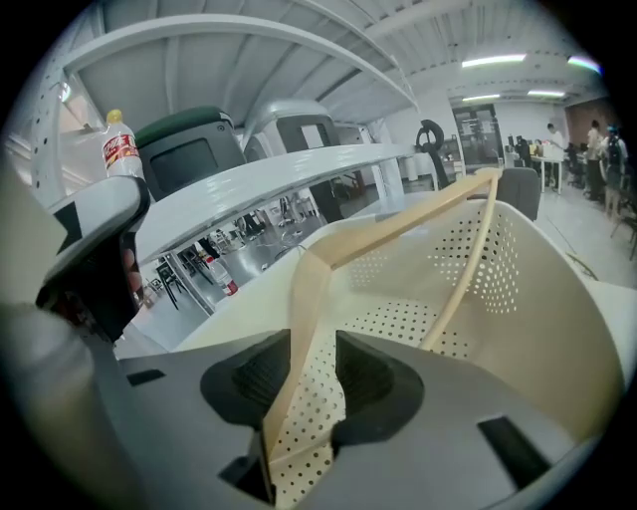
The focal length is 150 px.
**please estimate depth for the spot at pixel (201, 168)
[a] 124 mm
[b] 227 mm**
[b]

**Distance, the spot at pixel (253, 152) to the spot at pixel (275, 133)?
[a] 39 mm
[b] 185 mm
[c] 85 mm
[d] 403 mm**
[c]

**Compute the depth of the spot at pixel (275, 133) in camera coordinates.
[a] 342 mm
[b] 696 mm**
[a]

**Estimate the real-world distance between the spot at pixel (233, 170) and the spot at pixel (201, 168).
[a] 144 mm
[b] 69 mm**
[a]

